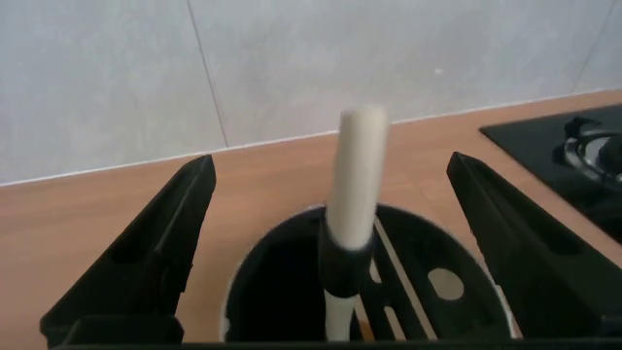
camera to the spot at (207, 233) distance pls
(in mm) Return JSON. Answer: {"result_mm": 427}
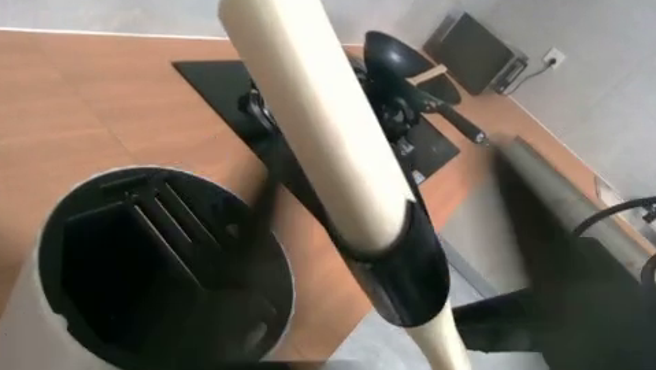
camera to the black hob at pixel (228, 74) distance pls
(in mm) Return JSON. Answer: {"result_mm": 788}
